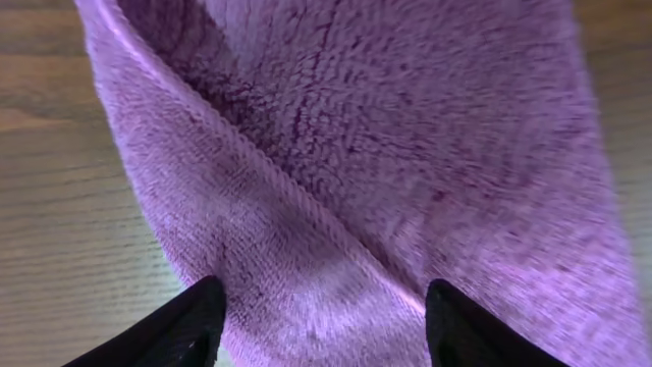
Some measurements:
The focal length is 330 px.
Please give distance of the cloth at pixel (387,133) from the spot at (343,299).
~6.2 centimetres
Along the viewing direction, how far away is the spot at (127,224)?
~12.5 centimetres
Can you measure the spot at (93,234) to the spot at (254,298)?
~6.7 centimetres
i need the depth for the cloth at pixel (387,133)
~11.0 centimetres
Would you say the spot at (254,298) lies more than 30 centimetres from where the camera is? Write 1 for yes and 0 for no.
0
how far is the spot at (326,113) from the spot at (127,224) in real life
~8.6 centimetres
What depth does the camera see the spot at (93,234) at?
~12.6 centimetres
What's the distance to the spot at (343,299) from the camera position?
~12.2 centimetres
